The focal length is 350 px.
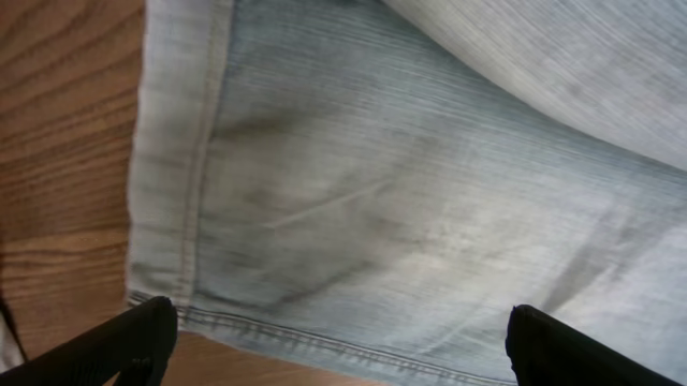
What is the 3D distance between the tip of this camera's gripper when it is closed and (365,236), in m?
0.104

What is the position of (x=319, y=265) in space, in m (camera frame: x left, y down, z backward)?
(0.015, 0.041, -0.203)

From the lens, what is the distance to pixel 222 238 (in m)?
0.193

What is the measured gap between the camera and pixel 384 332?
0.223 metres

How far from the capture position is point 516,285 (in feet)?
0.708

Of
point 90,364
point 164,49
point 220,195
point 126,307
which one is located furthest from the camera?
point 126,307

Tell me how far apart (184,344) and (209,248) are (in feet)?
0.239

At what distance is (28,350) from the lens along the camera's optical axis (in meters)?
0.211

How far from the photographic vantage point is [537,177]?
191 mm

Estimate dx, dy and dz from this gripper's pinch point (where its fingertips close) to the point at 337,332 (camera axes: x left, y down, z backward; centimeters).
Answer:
(0.4, 5.4, -12.5)

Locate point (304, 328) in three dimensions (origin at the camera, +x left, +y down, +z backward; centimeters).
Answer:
(2.5, 8.4, -21.8)

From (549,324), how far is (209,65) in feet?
0.540

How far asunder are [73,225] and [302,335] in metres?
0.143

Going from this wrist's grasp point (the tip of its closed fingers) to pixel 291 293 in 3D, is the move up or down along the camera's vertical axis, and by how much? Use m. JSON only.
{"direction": "down", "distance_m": 0.025}

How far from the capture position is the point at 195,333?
0.705ft

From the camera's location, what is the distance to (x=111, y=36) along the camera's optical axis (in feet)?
0.511

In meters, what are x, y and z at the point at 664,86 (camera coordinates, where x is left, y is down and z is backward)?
(-0.165, -0.056, -0.178)

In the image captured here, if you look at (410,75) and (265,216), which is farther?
(265,216)

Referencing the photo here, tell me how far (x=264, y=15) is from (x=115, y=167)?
0.350 feet

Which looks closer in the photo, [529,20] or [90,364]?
[90,364]

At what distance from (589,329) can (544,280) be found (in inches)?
2.23

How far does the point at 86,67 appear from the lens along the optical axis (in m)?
0.159

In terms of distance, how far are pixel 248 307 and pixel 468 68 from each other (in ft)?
0.592

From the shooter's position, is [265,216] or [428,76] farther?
[265,216]

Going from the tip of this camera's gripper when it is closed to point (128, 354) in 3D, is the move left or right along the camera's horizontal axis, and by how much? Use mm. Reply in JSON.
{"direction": "left", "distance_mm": 47}

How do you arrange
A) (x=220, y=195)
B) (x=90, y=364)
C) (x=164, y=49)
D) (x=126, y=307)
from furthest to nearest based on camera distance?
1. (x=126, y=307)
2. (x=220, y=195)
3. (x=164, y=49)
4. (x=90, y=364)

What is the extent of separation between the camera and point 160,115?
169mm
